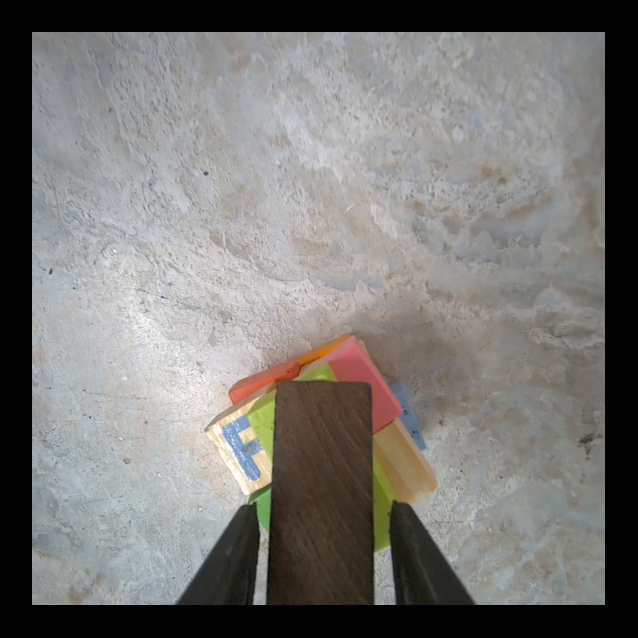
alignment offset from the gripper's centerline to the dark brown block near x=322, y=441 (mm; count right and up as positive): +1, +16
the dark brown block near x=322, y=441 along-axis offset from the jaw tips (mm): 14
